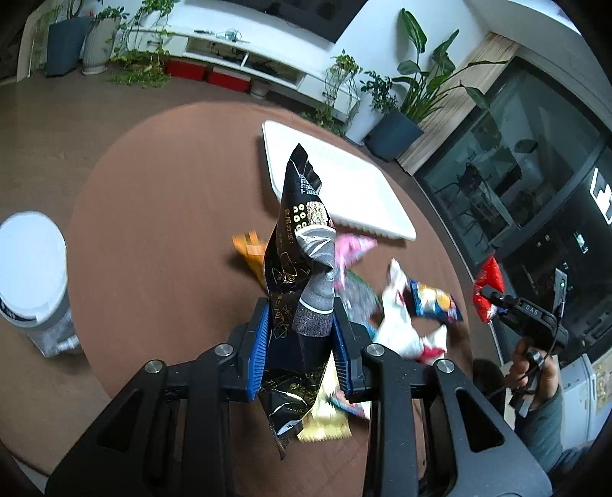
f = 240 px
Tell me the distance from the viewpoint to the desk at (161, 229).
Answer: Roughly 19.8 cm.
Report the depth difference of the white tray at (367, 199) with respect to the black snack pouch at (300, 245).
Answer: Roughly 33.4 cm.
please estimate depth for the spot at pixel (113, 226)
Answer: Roughly 16.9 cm.
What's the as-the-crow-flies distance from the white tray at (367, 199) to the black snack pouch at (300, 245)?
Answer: Roughly 37.0 cm.
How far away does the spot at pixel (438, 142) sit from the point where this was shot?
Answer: Roughly 236.1 cm.
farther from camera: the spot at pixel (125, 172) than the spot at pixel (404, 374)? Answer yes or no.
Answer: Yes.
